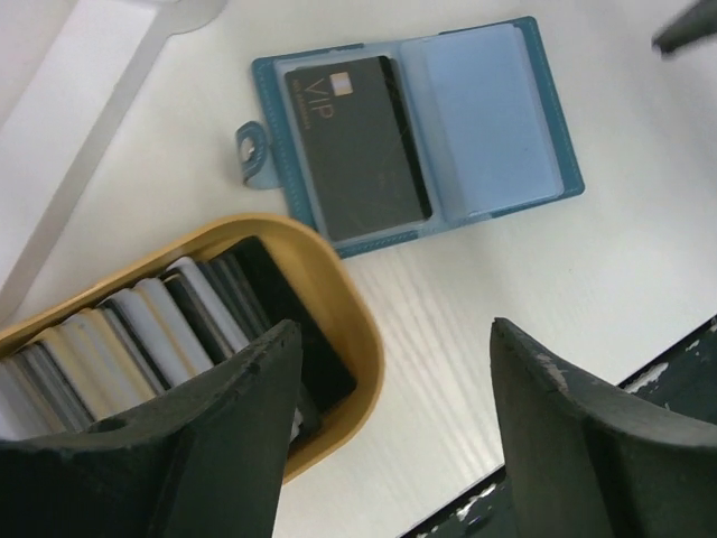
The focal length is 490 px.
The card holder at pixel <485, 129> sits 10 inches from the camera.
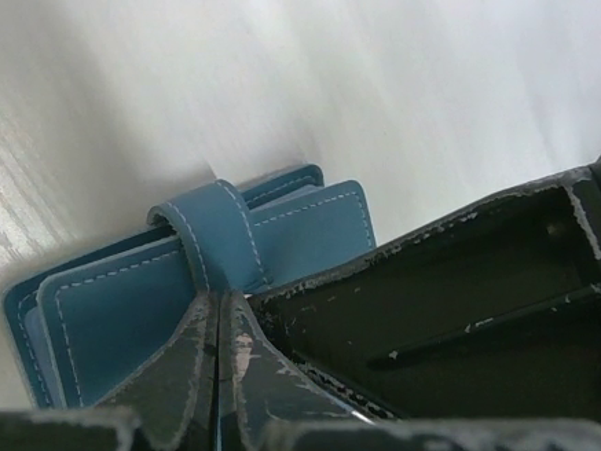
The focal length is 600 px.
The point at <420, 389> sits 5 inches from the camera.
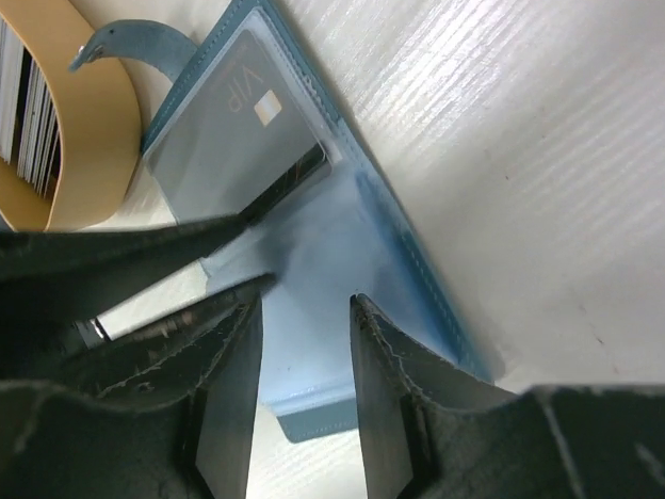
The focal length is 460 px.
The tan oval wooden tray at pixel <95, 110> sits 7 inches from the camera.
